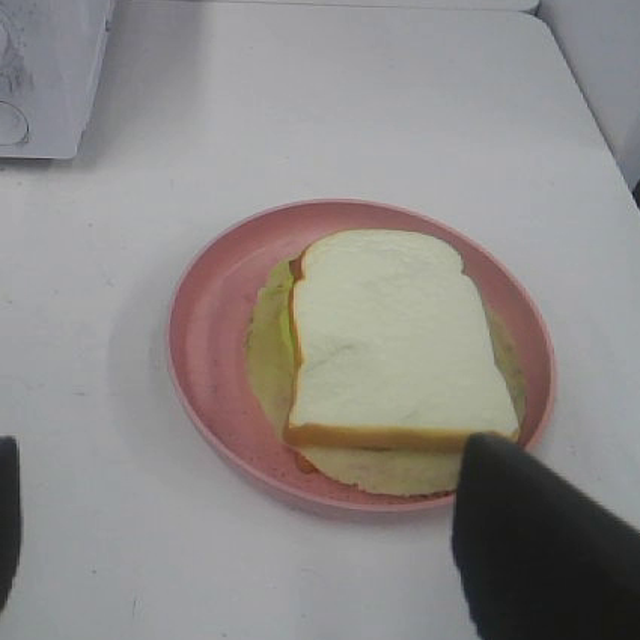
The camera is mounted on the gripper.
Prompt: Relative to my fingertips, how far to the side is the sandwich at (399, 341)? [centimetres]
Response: right: 8.5 cm

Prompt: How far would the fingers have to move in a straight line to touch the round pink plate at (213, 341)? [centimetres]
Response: ~30.8 cm

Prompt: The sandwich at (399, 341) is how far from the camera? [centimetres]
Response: ~37.6 cm

